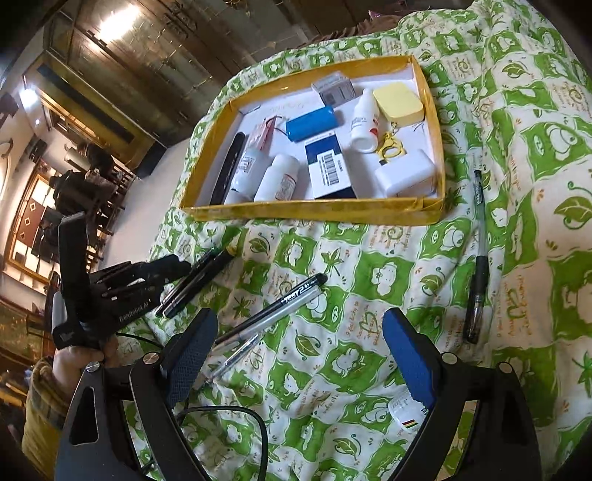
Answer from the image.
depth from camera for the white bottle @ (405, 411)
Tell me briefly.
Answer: About 4.2 inches from the camera.
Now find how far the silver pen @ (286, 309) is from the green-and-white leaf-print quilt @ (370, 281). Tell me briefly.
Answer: Straight line: 3.1 inches.
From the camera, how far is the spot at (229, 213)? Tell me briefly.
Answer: About 9.9 inches.
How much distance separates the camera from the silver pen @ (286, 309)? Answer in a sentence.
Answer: Its depth is about 7.8 inches.
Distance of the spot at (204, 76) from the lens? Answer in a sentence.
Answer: The depth is 45.8 inches.
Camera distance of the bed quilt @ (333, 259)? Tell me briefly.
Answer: Maybe 7.6 inches.
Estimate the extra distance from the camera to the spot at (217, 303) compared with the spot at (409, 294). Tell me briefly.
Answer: Close to 3.7 inches.
